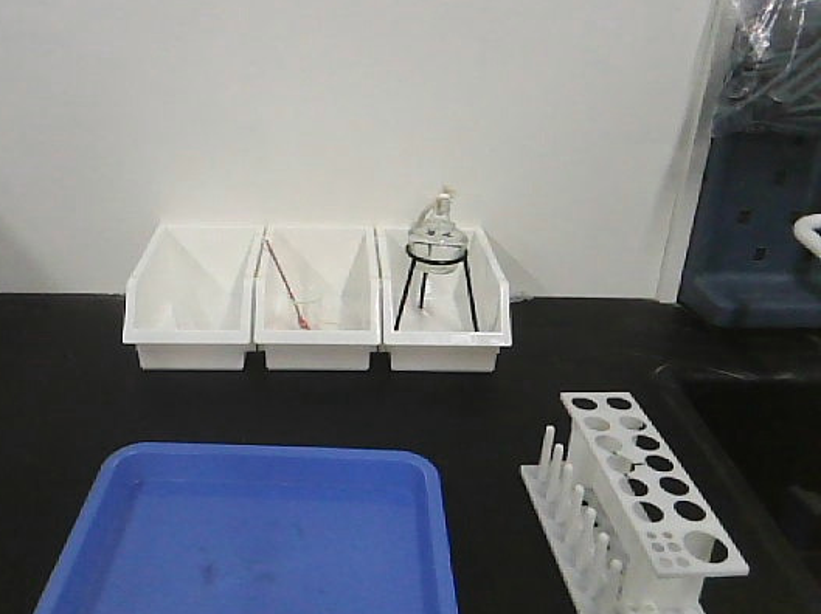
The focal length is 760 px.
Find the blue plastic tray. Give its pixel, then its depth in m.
(169, 526), 0.726 m
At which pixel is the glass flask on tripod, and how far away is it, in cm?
(438, 244), 100.5 cm
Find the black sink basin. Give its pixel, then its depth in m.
(750, 442), 0.415 m
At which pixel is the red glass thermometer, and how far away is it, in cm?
(300, 317), 104.6 cm
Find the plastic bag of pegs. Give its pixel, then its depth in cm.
(773, 87), 92.0 cm
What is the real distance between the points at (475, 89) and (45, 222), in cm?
63.9
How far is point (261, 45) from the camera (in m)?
1.00
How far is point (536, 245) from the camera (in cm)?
110.8
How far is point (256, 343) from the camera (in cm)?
93.2
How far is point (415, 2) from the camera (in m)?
0.98
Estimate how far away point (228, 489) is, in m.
0.77
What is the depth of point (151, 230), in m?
1.10
